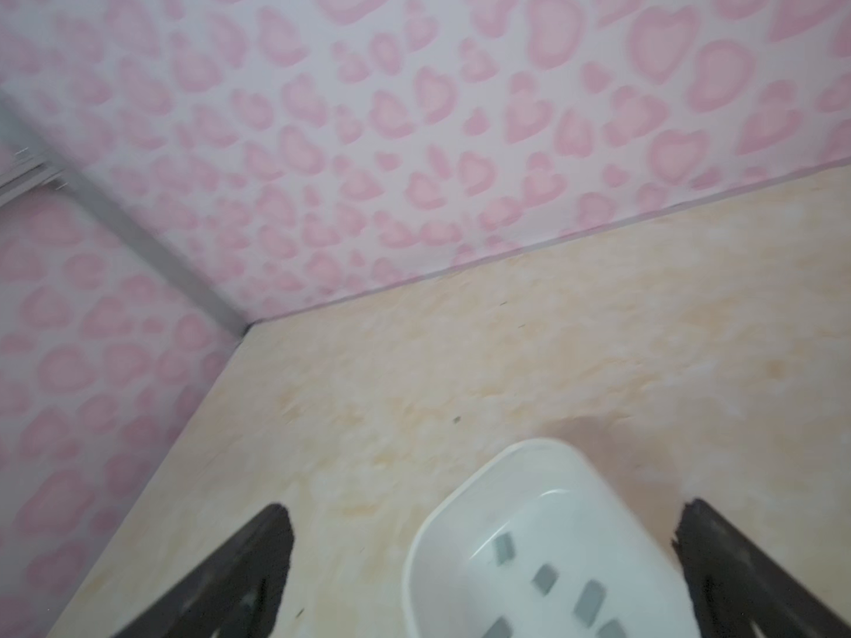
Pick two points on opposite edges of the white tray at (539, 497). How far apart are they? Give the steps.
Real size ≈ 17.7 cm
Edge pixels: (412, 544), (655, 544)
Size in pixels = 655 − 412 = 243 px
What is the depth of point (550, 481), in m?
0.338
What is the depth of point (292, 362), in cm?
67.8
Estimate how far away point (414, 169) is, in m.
0.582
